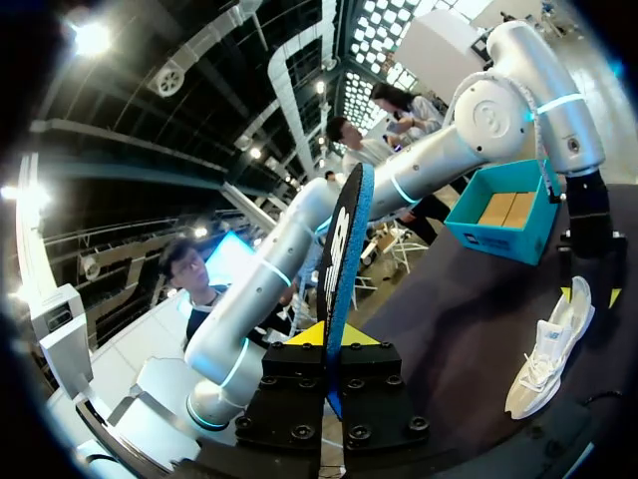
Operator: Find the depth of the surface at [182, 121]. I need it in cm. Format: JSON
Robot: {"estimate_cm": 292}
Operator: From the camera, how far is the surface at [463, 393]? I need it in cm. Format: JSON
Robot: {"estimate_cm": 34}
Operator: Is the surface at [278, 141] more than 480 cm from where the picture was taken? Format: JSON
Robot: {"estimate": true}
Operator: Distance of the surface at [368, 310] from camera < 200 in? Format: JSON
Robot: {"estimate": true}
